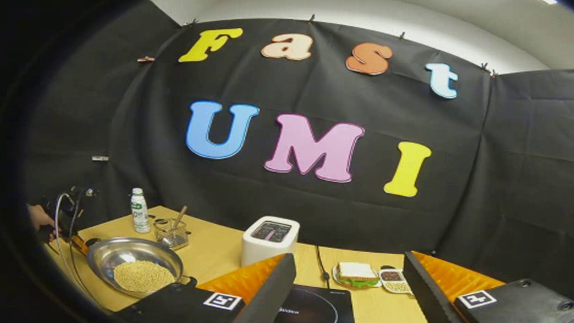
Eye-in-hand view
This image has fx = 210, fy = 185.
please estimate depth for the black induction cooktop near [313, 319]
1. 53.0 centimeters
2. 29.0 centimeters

2.

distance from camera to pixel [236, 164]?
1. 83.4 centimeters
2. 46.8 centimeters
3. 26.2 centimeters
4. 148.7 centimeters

1.

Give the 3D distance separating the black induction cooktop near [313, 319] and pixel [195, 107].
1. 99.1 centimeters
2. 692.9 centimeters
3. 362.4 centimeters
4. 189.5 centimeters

1.

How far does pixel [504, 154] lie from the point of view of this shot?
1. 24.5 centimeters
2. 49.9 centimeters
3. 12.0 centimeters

2.

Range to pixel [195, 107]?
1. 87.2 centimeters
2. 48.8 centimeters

1.

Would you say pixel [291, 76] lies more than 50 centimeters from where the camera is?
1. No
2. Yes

2.

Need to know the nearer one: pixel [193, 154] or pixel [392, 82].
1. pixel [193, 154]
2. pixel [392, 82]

2.

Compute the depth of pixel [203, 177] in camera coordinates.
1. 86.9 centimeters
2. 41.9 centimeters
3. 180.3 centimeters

1.

